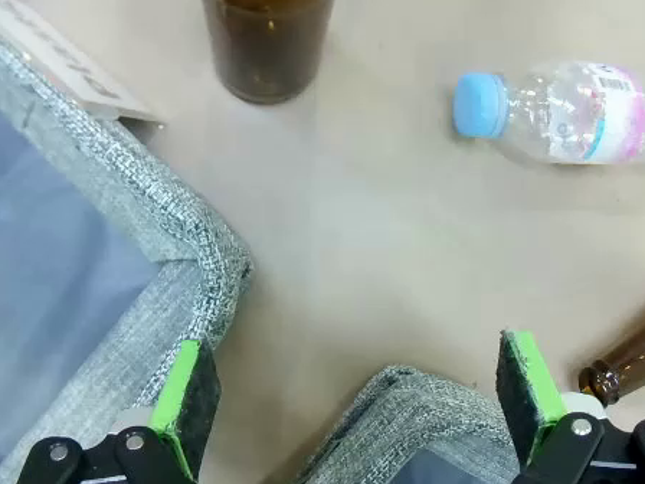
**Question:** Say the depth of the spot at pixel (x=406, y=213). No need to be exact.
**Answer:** about 0.27 m

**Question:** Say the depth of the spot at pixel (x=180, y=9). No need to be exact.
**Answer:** about 0.26 m

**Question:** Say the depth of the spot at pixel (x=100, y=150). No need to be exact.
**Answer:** about 0.16 m

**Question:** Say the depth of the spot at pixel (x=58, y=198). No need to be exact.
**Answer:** about 0.24 m

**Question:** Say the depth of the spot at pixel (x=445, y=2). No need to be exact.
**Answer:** about 0.28 m

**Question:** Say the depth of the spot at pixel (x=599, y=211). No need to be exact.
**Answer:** about 0.28 m

